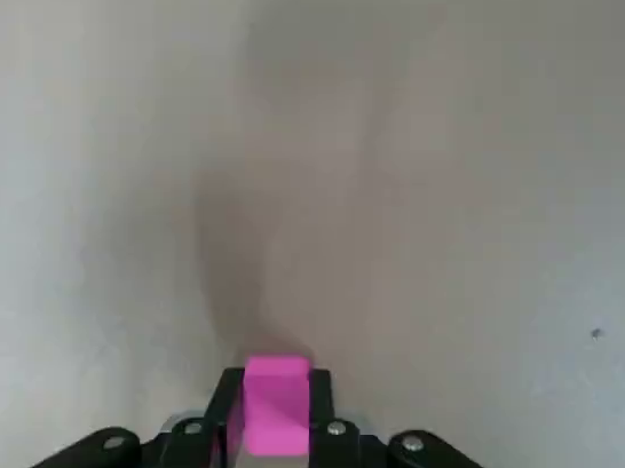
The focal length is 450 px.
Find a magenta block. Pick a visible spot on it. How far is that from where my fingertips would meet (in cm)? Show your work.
Where the fingertips would meet: at (278, 393), depth ≈ 15.6 cm
Magenta block: at (275, 379), depth ≈ 14.3 cm
Forward = object depth - fingertip depth = 14.3 - 15.6 = -1.3 cm
Right of the fingertips ≈ 0.0 cm
Down from the fingertips ≈ -0.9 cm
Total distance = √(forward² + right² + down²) = √((-1.3)² + 0.0² + (-0.9)²) = 1.6 cm
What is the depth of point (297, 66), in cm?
13.9
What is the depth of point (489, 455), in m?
0.170
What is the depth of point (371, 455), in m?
0.105
